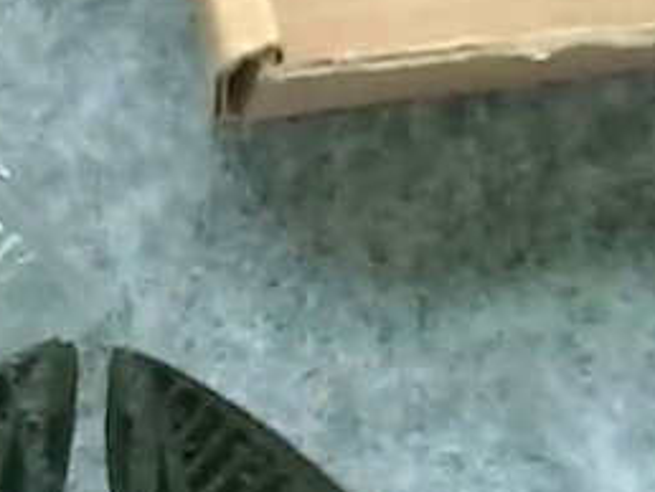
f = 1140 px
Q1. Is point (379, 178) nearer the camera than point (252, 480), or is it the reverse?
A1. point (252, 480)

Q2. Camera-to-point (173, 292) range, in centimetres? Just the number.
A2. 14.7

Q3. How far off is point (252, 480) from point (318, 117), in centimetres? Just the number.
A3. 5.7

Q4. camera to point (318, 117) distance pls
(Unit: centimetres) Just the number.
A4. 14.9

